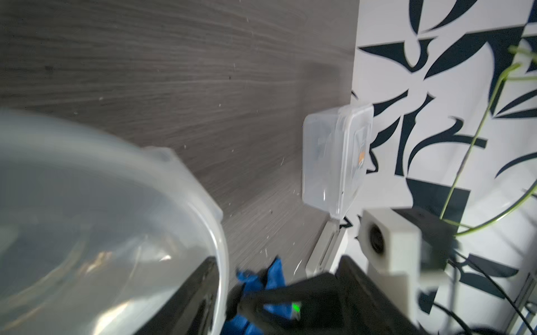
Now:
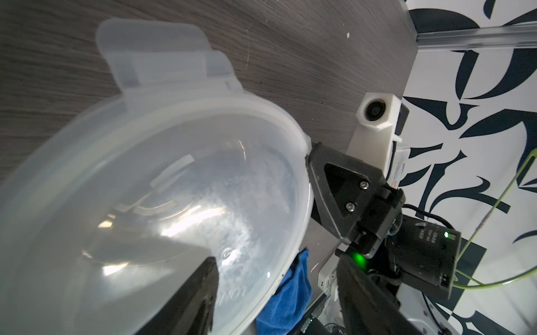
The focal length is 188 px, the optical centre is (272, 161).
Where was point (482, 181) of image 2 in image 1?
[455, 120]
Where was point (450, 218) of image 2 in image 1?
[430, 169]
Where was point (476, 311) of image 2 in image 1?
[470, 254]
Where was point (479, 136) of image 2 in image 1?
[444, 71]
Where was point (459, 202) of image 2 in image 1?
[435, 149]
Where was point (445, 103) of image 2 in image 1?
[402, 43]
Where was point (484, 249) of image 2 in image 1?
[468, 192]
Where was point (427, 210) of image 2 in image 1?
[405, 168]
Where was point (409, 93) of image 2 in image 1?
[362, 42]
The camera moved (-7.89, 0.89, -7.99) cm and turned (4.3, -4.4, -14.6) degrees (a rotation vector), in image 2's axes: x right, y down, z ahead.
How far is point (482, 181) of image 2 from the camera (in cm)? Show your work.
Same point in image 1: (455, 120)
Lens distortion: small
Corrected for the turn = (455, 120) rotated by (-4.3, 4.4, 14.6) degrees = (488, 184)
Parallax in x = 488 - 482 = 6 px, too small to triangulate
Depth ≈ 48.5 cm
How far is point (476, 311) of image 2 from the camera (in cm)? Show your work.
Same point in image 1: (470, 254)
Lens distortion: small, but non-square pixels can throw off triangulation
Depth ≈ 51.2 cm
